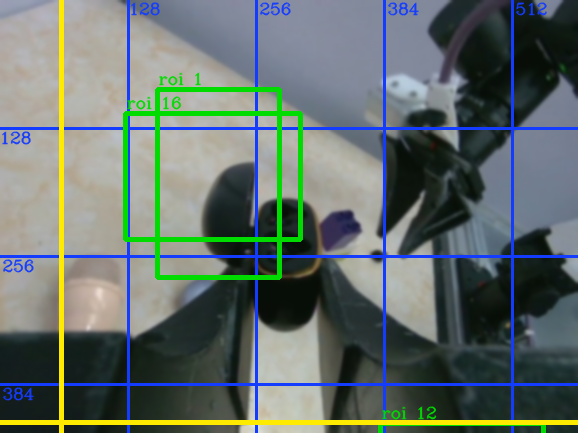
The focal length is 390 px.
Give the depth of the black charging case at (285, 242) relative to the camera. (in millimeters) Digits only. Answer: 127
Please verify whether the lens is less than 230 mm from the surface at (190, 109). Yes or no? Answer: no
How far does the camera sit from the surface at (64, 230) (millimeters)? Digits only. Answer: 367
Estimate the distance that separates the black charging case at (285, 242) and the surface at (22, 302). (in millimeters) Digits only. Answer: 292
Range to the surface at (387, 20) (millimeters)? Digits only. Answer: 652
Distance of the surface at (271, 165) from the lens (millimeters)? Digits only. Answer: 581
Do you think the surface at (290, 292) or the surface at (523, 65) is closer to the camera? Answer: surface at (290, 292)
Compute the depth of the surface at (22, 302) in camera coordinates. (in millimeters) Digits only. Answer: 313
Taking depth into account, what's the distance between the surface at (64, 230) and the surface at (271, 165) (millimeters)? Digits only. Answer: 298
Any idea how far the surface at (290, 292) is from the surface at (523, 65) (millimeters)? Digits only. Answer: 329
